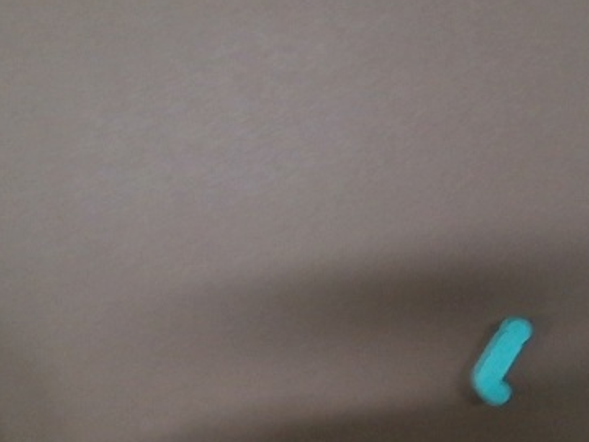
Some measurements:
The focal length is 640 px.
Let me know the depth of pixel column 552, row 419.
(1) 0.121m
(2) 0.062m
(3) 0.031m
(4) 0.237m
(4) 0.237m

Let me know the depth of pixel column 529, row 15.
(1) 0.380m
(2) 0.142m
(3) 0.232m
(3) 0.232m

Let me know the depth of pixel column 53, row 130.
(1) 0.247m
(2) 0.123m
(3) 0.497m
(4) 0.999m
(1) 0.247m

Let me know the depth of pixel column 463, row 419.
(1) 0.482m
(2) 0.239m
(2) 0.239m

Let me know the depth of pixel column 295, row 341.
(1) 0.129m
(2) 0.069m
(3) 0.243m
(3) 0.243m

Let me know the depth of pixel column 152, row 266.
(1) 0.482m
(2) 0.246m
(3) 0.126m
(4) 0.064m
(2) 0.246m

